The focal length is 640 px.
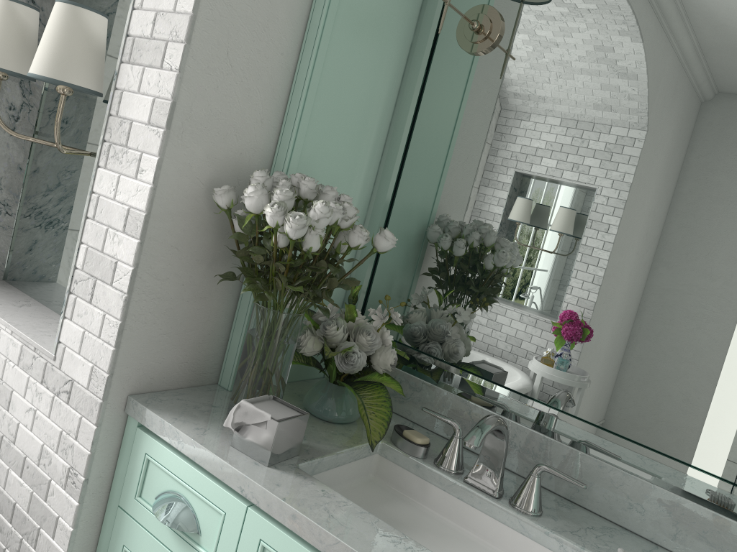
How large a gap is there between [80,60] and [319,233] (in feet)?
2.50

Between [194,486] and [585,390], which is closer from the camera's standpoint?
[194,486]

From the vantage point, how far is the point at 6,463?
5.78 feet

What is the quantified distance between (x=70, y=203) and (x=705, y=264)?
5.97 feet

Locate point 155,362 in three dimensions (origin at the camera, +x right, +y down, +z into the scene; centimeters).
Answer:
(-55, 29, 163)

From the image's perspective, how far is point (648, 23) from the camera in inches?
64.9

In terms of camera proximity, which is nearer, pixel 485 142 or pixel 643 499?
pixel 643 499

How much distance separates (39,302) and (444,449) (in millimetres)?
1367

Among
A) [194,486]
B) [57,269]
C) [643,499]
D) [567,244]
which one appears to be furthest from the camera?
[57,269]

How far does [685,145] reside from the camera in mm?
1577

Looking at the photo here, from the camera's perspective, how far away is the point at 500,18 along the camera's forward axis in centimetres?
187

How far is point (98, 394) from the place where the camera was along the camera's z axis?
5.06 feet

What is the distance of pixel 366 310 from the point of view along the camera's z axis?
6.83 ft

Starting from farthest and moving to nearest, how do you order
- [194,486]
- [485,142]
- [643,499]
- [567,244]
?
1. [485,142]
2. [567,244]
3. [643,499]
4. [194,486]

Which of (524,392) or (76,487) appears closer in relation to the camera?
(76,487)

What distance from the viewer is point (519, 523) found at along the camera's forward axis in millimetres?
1503

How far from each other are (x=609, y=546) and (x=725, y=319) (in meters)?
0.59

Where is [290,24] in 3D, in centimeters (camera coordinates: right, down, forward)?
(-21, -60, 169)

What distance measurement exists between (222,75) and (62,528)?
47.0 inches

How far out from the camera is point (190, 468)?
1453 millimetres

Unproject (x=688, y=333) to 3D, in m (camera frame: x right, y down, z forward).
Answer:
(0.77, 0.21, 1.54)

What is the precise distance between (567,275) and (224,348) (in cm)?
97

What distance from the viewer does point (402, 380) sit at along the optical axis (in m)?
1.97
